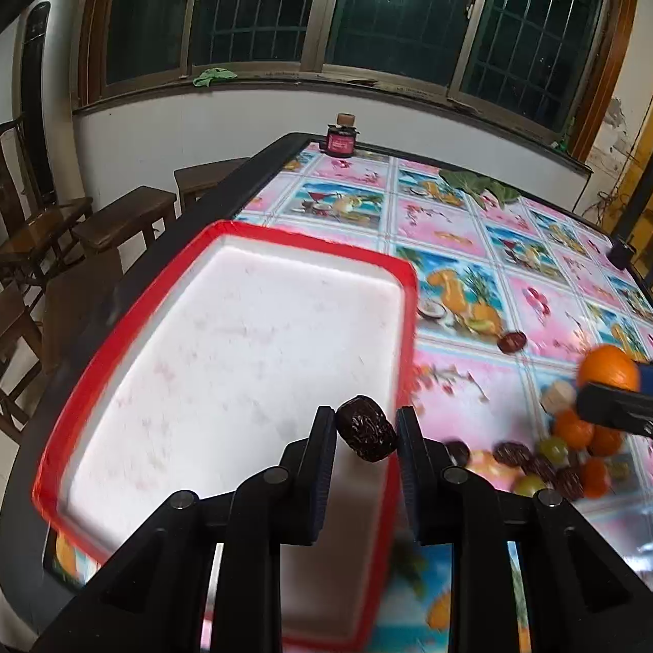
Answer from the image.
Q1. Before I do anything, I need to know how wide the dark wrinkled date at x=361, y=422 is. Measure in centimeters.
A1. 1.8 centimeters.

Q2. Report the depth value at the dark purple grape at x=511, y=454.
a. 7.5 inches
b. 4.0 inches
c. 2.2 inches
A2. a

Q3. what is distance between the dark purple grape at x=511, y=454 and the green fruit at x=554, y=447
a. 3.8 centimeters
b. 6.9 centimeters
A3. a

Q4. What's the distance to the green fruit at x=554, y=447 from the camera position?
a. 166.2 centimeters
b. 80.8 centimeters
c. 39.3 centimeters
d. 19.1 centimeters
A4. d

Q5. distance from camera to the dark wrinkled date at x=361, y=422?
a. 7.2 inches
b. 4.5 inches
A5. b

